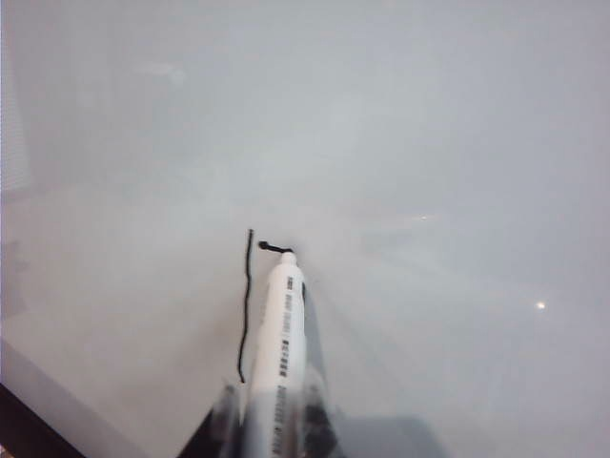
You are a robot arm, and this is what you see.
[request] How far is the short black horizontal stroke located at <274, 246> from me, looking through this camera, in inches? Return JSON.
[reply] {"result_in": 7.6}
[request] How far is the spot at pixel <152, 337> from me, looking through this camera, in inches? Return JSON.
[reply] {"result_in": 10.6}
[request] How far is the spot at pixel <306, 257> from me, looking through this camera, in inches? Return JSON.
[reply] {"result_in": 7.2}
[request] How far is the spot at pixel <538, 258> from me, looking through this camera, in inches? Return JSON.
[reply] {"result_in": 5.3}
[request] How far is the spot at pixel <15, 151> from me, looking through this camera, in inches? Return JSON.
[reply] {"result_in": 11.6}
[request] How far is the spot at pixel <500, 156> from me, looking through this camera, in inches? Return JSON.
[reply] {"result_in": 5.1}
